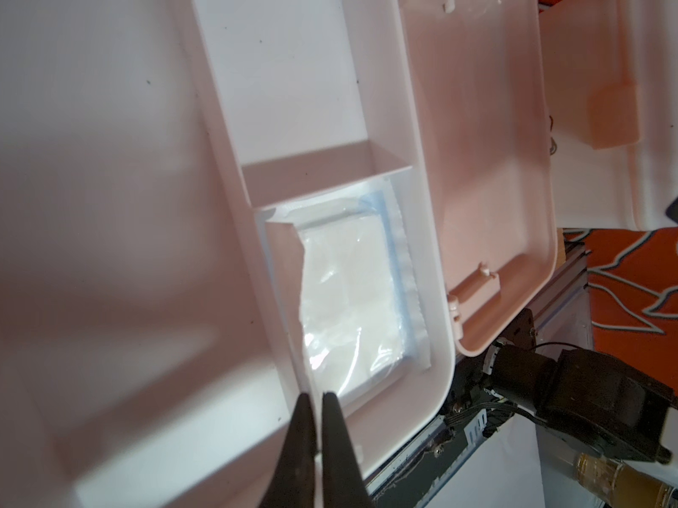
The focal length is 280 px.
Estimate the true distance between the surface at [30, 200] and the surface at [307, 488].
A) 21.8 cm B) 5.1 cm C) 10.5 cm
C)
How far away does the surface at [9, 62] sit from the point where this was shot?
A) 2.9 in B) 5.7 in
A)
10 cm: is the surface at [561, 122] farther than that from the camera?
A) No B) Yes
B)
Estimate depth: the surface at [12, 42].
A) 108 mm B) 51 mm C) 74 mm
C)
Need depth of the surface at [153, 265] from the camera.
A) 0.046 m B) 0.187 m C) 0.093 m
C)
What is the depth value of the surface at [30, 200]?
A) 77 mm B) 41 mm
A)
